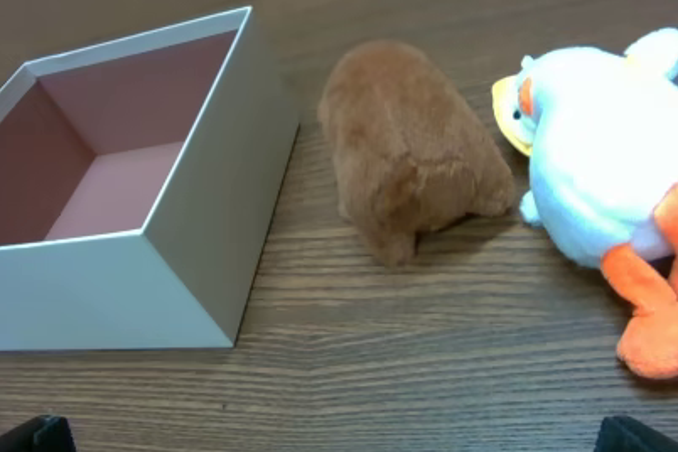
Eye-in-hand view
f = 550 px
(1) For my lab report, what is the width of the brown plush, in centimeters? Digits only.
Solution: 7.0
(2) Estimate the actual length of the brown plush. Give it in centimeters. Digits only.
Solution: 10.1
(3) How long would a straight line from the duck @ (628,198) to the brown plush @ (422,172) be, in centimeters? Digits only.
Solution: 8.2
